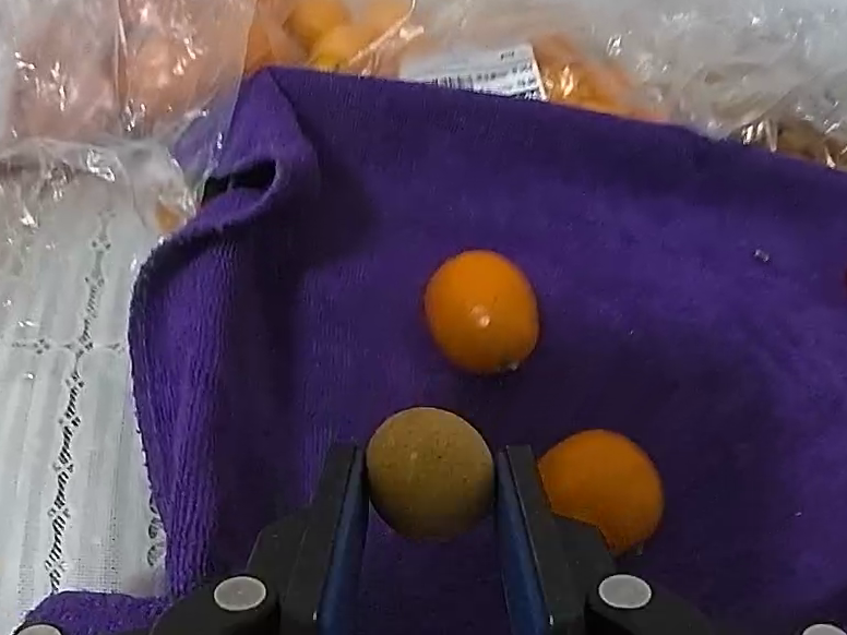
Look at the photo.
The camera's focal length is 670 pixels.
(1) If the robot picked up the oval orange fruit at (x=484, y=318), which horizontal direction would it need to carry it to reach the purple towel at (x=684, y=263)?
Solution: right
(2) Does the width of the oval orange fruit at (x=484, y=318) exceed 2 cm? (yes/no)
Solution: yes
